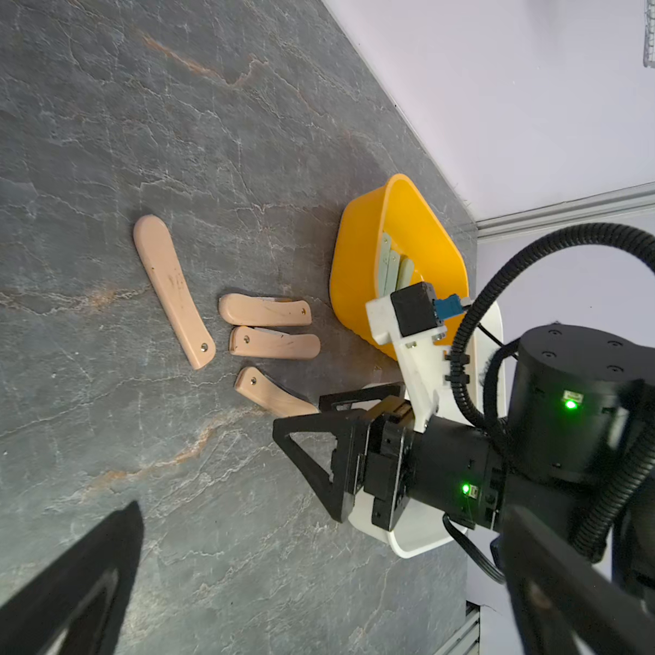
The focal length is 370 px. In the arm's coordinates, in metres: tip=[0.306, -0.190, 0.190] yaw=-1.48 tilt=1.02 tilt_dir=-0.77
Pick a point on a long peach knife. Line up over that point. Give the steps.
Long peach knife: at (153, 242)
Spot straight below the gripper: (67, 448)
Offset right in the image ≈ 0.037 m
Offset up in the image ≈ 0.116 m
Image right, in the arm's axes = (cos(yaw), sin(yaw)) = (cos(-1.48), sin(-1.48)) = (0.091, -0.996)
Image up, in the arm's axes = (-sin(yaw), cos(yaw)) = (0.996, 0.091)
Move = offset right × image right + offset up × image up = 0.037 × (0.091, -0.996) + 0.116 × (0.996, 0.091) = (0.119, -0.026) m
New position = tip + move = (0.306, -0.190) + (0.119, -0.026) = (0.425, -0.216) m
Distance to move = √(0.119² + (-0.026)²) = 0.122 m
Lined up to begin with (within 0.02 m)? 0.122 ≥ 0.02, so no
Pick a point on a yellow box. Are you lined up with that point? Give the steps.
Yellow box: at (353, 283)
Spot straight below the gripper: (67, 448)
Offset right in the image ≈ 0.216 m
Offset up in the image ≈ 0.117 m
Image right, in the arm's axes = (cos(yaw), sin(yaw)) = (cos(-1.48), sin(-1.48)) = (0.091, -0.996)
Image up, in the arm's axes = (-sin(yaw), cos(yaw)) = (0.996, 0.091)
Move = offset right × image right + offset up × image up = 0.216 × (0.091, -0.996) + 0.117 × (0.996, 0.091) = (0.136, -0.204) m
New position = tip + move = (0.306, -0.190) + (0.136, -0.204) = (0.442, -0.394) m
Distance to move = √(0.136² + (-0.204)²) = 0.245 m
Lined up (within 0.02 m)? 0.245 ≥ 0.02, so no
